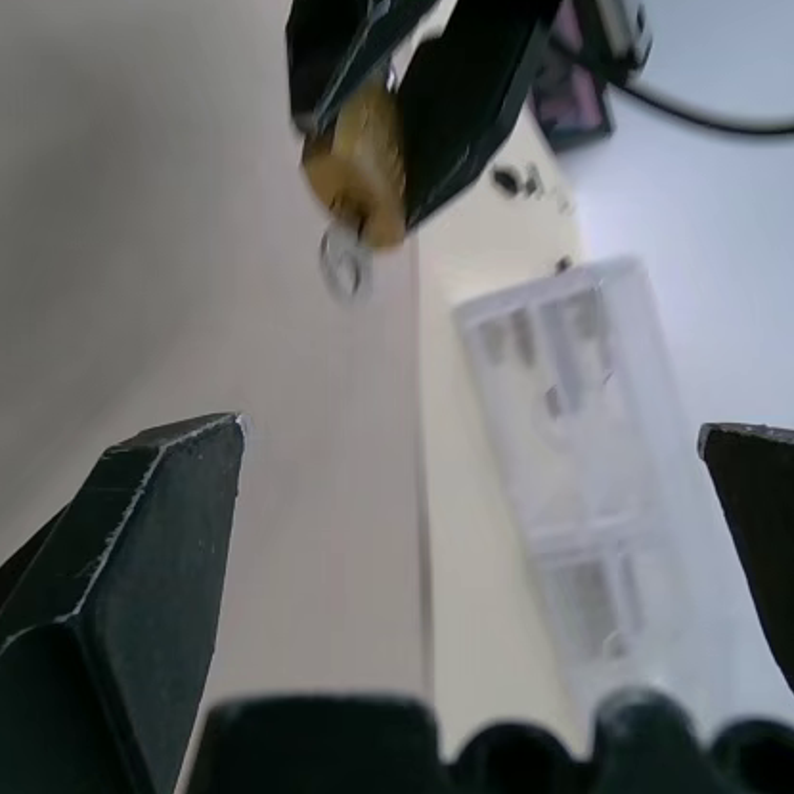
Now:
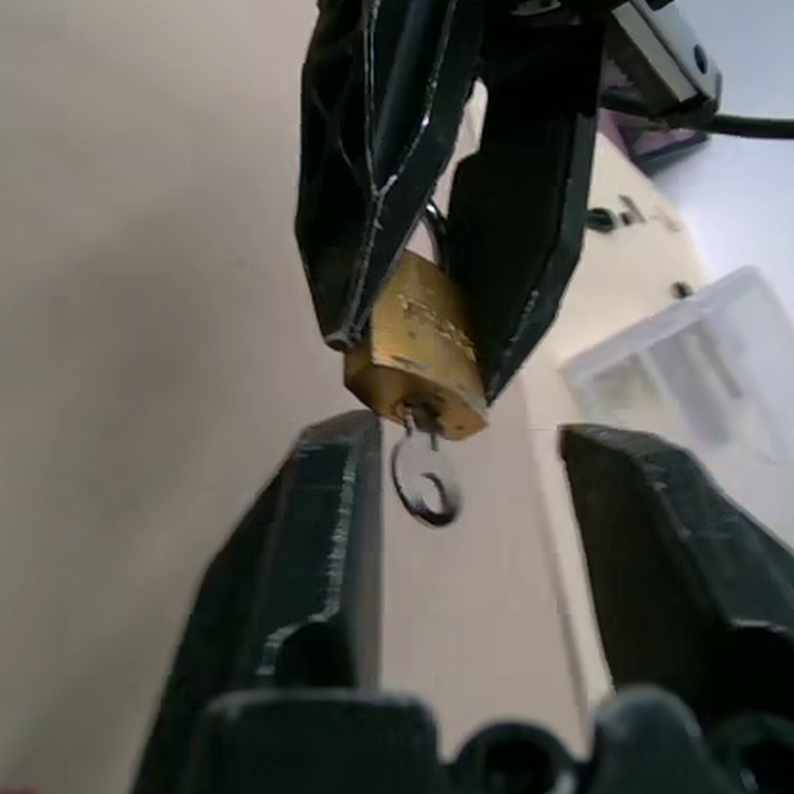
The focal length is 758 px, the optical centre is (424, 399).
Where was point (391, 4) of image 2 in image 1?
out of view
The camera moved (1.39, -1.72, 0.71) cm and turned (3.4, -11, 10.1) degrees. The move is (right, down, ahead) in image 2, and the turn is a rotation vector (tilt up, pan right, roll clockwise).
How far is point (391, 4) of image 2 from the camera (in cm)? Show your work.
Same point in image 1: out of view, so can't triangulate
Depth by eye ≈ 10.6 cm
